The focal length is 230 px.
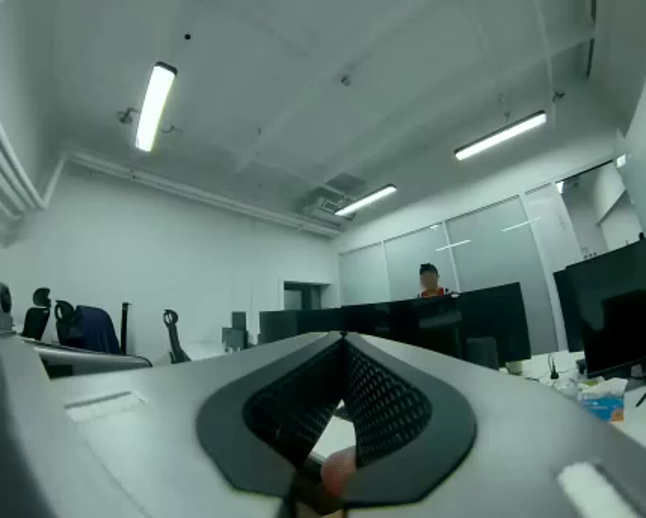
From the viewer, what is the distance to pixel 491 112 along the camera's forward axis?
2.31 m

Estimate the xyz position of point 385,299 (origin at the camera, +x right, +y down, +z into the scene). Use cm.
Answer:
(104.0, 70.2, 376.7)

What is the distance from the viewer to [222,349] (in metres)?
2.64

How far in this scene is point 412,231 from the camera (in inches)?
138.06

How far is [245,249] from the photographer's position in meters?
3.75

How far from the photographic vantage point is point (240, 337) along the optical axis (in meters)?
2.48

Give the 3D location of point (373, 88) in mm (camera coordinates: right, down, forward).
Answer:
(553, -1956, 2152)

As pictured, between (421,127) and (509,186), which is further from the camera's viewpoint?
(421,127)

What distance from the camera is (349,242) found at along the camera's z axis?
4572 mm

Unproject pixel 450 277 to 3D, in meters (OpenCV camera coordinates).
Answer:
(1.793, 0.297, 2.968)

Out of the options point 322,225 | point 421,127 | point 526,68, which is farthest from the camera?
point 322,225

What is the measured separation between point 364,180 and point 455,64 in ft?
8.56

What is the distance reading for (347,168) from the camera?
345.3cm

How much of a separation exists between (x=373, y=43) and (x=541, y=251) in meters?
3.06

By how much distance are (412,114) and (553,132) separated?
2031mm

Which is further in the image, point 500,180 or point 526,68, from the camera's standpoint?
point 500,180

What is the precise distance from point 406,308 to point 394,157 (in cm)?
333.2

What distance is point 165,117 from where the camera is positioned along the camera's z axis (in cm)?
223.4

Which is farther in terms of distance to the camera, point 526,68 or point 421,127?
point 421,127

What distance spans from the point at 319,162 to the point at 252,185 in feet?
4.07

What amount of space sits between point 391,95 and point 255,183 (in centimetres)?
265.1

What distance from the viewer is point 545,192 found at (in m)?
2.05

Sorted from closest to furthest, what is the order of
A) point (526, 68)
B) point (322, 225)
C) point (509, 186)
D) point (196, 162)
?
point (526, 68) < point (509, 186) < point (196, 162) < point (322, 225)
